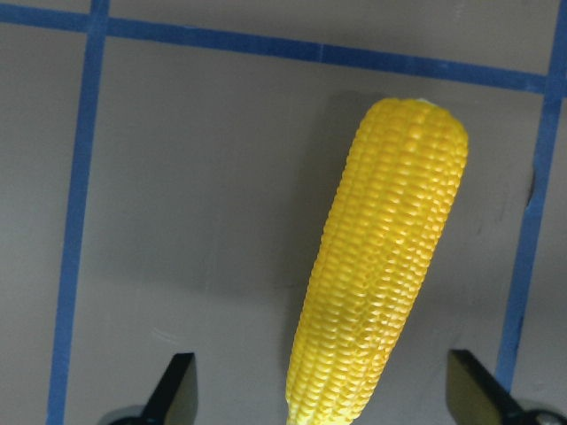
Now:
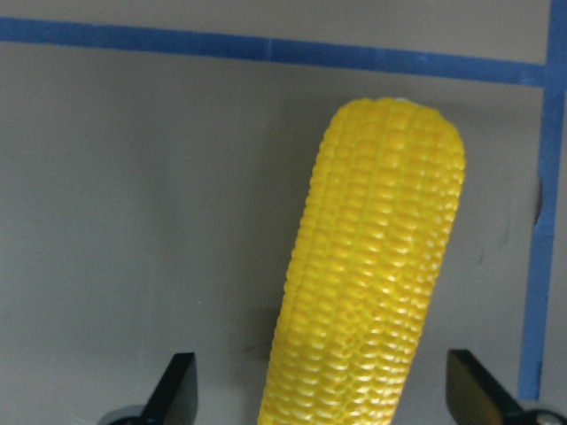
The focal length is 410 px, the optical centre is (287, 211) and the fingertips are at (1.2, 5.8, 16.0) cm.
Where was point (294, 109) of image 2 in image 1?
[338, 101]
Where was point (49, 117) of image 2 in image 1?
[147, 98]
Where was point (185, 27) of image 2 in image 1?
[256, 32]
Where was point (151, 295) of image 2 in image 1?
[217, 241]
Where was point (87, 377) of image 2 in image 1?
[165, 298]
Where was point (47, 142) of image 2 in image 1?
[145, 117]
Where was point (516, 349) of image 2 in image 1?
[502, 305]
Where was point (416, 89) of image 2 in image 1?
[437, 90]
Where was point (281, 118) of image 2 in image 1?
[327, 108]
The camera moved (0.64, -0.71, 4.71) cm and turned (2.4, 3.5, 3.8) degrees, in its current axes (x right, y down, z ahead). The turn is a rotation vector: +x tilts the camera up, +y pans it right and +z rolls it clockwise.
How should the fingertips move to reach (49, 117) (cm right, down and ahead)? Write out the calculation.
In image 1: (147, 98)
Lens distortion: small
Corrected for the turn = (147, 98) rotated by (-2.4, -3.5, -3.8) degrees = (113, 124)
Disparity in x = 113 - 49 = 64 px
Pixels from centre = 113 - 287 = -174 px
Depth = (focal length × move right - pixels from centre × move ahead) / disparity = (410 × 0.64 - (-174) × 4.71) / 64 = (262.4 - (-819.54)) / 64 = 1081.94 / 64 = 16.9 cm
Right of the camera = (x - centre x) × depth / focal length = (49 - 287) × 16.9 / 410 = -9.8 cm
Down from the camera = (y - centre y) × depth / focal length = (117 - 211) × 16.9 / 410 = -3.9 cm
Offset = (right, down, depth) - fingertips = (-9.8, -3.9, 16.9) - (1.2, 5.8, 16.0) = (-11.0, -9.7, 0.9) cm
Between the fingers? no
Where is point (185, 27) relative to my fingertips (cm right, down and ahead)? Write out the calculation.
In image 1: (256, 32)
Lens distortion: small
Corrected for the turn = (256, 32) rotated by (-2.4, -3.5, -3.8) degrees = (220, 54)
Disparity in x = 220 - 185 = 35 px
Pixels from centre = 220 - 287 = -67 px
Depth = (focal length × move right - pixels from centre × move ahead) / disparity = (410 × 0.64 - (-67) × 4.71) / 35 = (262.4 - (-315.57)) / 35 = 577.97 / 35 = 16.5 cm
Right of the camera = (x - centre x) × depth / focal length = (185 - 287) × 16.5 / 410 = -4.1 cm
Down from the camera = (y - centre y) × depth / focal length = (27 - 211) × 16.5 / 410 = -7.4 cm
Offset = (right, down, depth) - fingertips = (-4.1, -7.4, 16.5) - (1.2, 5.8, 16.0) = (-5.3, -13.2, 0.5) cm
Between the fingers? no
